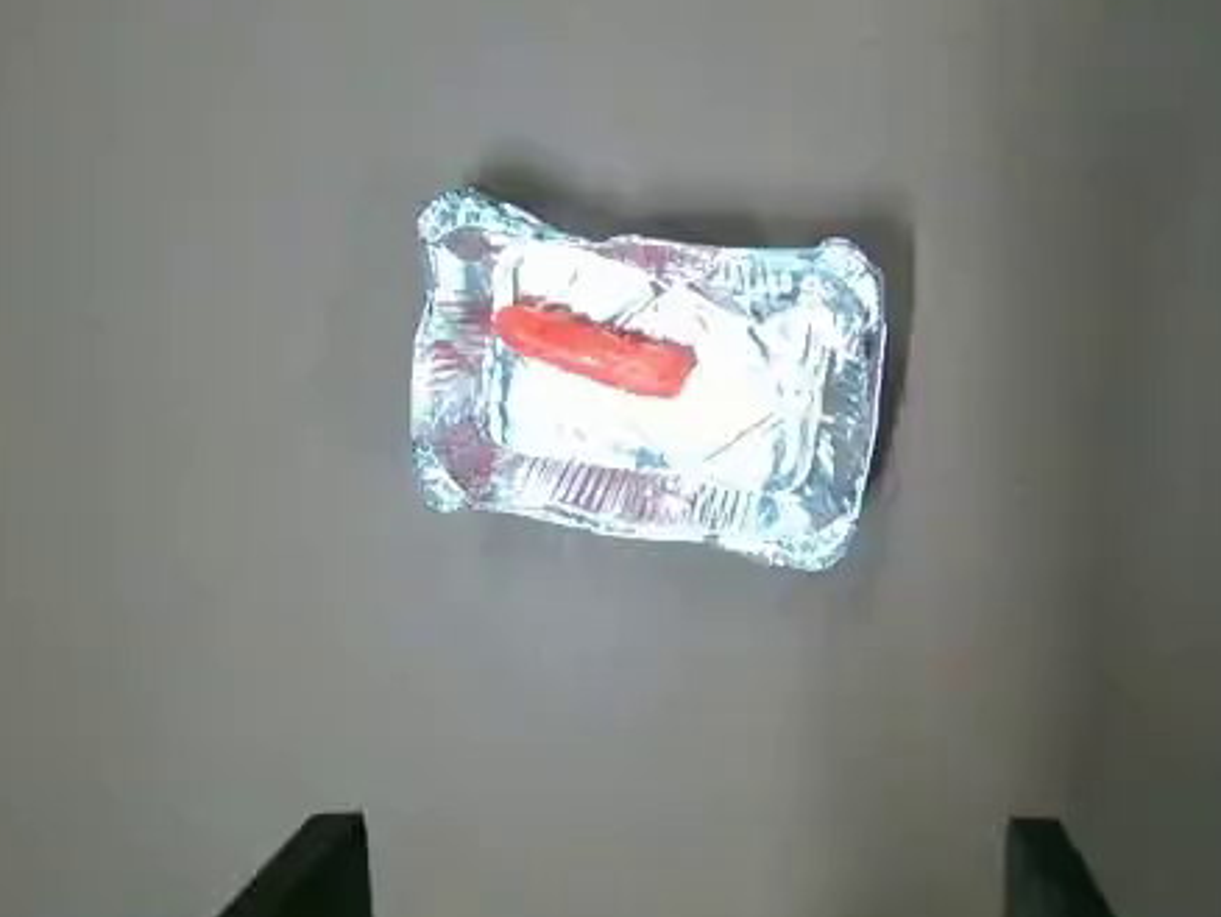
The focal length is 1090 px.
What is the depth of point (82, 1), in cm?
53.1
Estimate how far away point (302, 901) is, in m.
0.120
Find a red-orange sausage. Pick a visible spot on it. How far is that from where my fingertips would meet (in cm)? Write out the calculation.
Where the fingertips would meet: at (694, 834), depth ≈ 15.6 cm
Red-orange sausage: at (639, 363), depth ≈ 53.5 cm
Ahead = object depth − fingertip depth = 53.5 − 15.6 = 37.9 cm
Right of the fingertips ≈ -4.7 cm
Down from the fingertips ≈ -11.0 cm
Straight-line distance = √(ahead² + right² + down²) = √(37.9² + (-4.7)² + (-11.0)²) = 39.7 cm
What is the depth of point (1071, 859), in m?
0.126
